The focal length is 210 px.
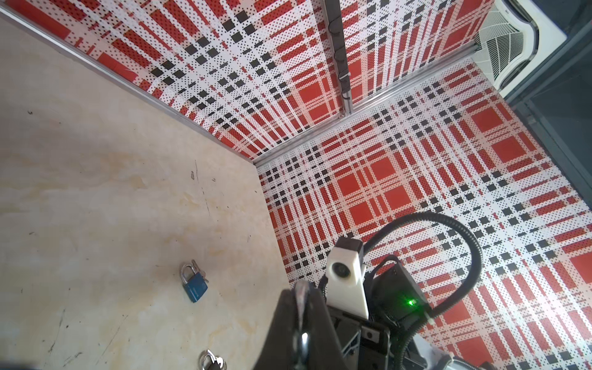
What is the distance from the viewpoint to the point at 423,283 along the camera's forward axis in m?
0.693

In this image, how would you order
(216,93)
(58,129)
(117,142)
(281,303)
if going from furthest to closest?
1. (216,93)
2. (117,142)
3. (58,129)
4. (281,303)

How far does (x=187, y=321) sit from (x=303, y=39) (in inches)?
24.29

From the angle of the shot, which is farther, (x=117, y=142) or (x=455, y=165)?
(x=455, y=165)

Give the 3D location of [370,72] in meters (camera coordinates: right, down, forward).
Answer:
(0.237, -0.352, 0.710)

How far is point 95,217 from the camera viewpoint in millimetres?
291

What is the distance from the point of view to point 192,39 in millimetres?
447

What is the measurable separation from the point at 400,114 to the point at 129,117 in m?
0.846

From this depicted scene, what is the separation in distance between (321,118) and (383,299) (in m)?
0.698

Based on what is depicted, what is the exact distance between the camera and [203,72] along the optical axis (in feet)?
1.722

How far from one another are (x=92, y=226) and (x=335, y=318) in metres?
0.337

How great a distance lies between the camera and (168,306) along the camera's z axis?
33.3 cm

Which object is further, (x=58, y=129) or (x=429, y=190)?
(x=429, y=190)

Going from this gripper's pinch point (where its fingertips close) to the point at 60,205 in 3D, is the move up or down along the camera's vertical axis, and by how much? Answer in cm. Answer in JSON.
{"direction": "up", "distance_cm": 2.5}

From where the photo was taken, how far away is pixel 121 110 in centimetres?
39.5

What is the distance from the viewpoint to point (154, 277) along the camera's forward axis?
1.085 feet

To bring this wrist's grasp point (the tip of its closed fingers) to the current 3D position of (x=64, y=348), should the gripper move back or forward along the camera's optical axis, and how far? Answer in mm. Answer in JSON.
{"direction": "forward", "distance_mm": 125}

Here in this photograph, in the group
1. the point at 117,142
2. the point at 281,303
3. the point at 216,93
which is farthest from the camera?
the point at 216,93

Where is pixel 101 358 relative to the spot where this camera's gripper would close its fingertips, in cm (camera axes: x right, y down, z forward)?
(-23.0, 14.0, 14.8)

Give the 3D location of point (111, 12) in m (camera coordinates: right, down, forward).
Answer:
(-0.334, -0.280, 0.367)

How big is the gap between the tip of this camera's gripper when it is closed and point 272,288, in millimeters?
606

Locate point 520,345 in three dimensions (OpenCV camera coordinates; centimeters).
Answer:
(62.8, 43.5, 59.4)

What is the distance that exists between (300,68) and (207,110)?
30.4 cm

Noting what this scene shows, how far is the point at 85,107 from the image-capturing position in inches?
13.29

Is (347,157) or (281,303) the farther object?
(347,157)

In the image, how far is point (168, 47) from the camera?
447 mm

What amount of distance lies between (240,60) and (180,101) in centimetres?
20.1
